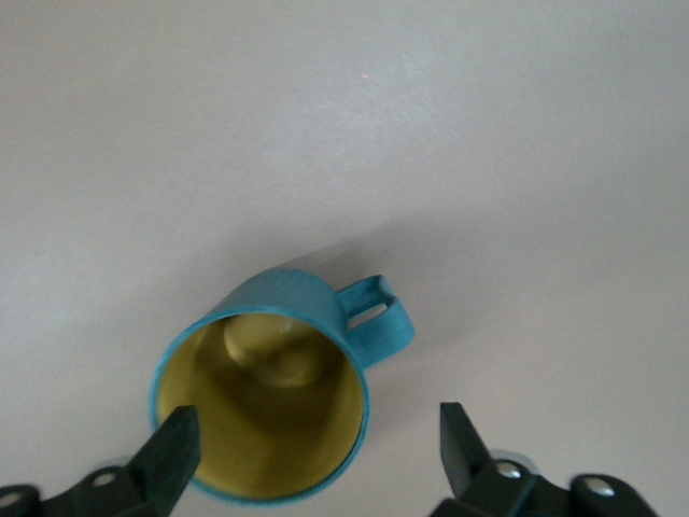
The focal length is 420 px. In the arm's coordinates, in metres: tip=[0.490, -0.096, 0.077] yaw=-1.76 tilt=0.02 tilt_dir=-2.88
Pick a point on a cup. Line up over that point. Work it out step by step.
Cup: at (271, 366)
Where the gripper would land: (325, 345)
Gap right in the picture ~ -0.031 m
Gap up in the picture ~ -0.012 m
Picture right, in the arm's axes = (cos(yaw), sin(yaw)) = (cos(-1.76), sin(-1.76)) = (-0.188, -0.982)
Picture up, in the arm's axes = (-sin(yaw), cos(yaw)) = (0.982, -0.188)
Move = gap right * picture right + gap up * picture up = -0.031 * (-0.188, -0.982) + (-0.012) * (0.982, -0.188) = (-0.006, 0.033) m
Target = tip + move = (0.490, -0.096) + (-0.006, 0.033) = (0.484, -0.063) m
Distance to move = sqrt((-0.006)**2 + 0.033**2) = 0.034 m
Lined up before moving (within 0.02 m)? 0.034 >= 0.02, so no
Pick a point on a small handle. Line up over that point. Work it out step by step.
Small handle: at (377, 338)
Where the gripper would land: (325, 345)
Gap right in the picture ~ 0.027 m
Gap up in the picture ~ 0.013 m
Picture right, in the arm's axes = (cos(yaw), sin(yaw)) = (cos(-1.76), sin(-1.76)) = (-0.188, -0.982)
Picture up, in the arm's axes = (-sin(yaw), cos(yaw)) = (0.982, -0.188)
Move = gap right * picture right + gap up * picture up = 0.027 * (-0.188, -0.982) + 0.013 * (0.982, -0.188) = (0.008, -0.029) m
Target = tip + move = (0.490, -0.096) + (0.008, -0.029) = (0.498, -0.125) m
Distance to move = sqrt(0.008**2 + (-0.029)**2) = 0.030 m
Lined up before moving (within 0.02 m)? 0.030 >= 0.02, so no
